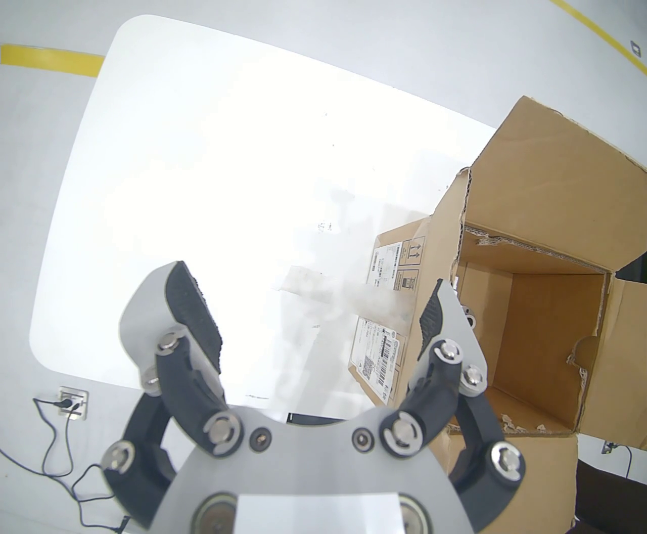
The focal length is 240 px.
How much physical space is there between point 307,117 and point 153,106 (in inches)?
9.58

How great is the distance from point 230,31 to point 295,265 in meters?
0.41

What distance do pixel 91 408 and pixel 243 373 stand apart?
24.5cm

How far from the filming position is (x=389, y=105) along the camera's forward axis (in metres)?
0.42

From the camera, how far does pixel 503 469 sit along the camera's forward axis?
0.198 ft

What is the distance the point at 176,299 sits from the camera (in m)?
0.09

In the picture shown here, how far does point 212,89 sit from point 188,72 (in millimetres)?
47

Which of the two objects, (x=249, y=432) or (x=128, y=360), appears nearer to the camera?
(x=249, y=432)

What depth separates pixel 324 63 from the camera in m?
0.40

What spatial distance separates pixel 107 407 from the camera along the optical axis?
35.3 centimetres

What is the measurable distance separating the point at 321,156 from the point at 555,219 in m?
0.33

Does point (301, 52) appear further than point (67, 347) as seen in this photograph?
Yes

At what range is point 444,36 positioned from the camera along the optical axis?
0.44 m

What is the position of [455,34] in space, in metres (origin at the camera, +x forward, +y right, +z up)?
(0.449, 0.289, 0.479)

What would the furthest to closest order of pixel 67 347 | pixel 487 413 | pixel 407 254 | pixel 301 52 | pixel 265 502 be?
pixel 301 52
pixel 67 347
pixel 407 254
pixel 487 413
pixel 265 502

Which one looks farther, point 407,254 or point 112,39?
point 112,39

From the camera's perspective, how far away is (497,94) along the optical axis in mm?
462

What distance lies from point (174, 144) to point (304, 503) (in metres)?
0.46

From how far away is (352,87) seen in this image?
0.41 m

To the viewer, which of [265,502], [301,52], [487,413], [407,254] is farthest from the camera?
[301,52]

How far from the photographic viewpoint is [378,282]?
361mm

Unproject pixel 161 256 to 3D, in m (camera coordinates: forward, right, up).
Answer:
(0.365, -0.235, 0.020)

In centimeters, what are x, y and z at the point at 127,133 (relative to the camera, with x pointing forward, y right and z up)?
(35.4, -28.9, 21.1)
